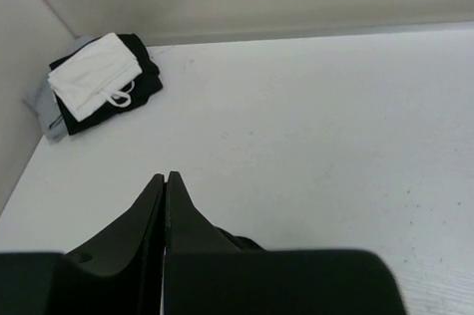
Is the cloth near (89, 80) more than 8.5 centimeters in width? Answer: yes
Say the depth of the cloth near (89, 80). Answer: ~77.1 centimeters
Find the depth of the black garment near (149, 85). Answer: ~76.2 centimeters
